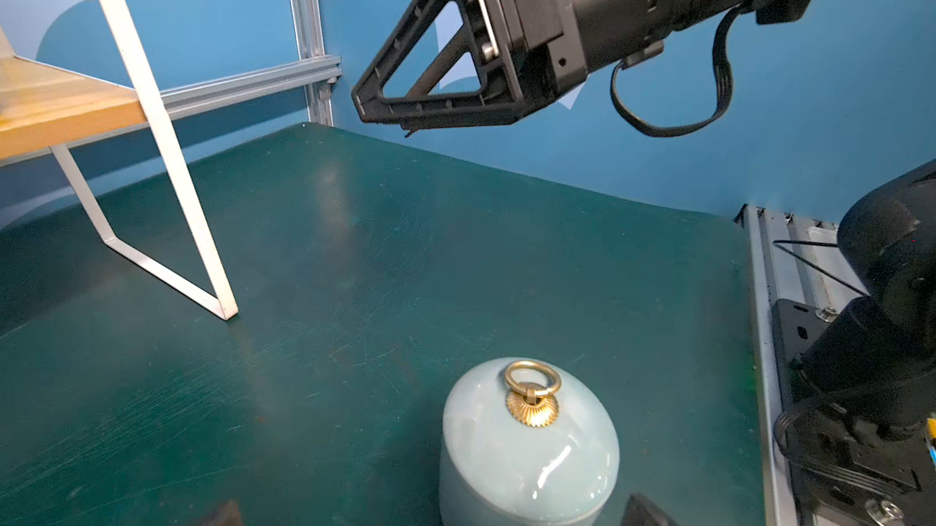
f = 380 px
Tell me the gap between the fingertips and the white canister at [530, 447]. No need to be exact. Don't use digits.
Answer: Sixty-eight millimetres.
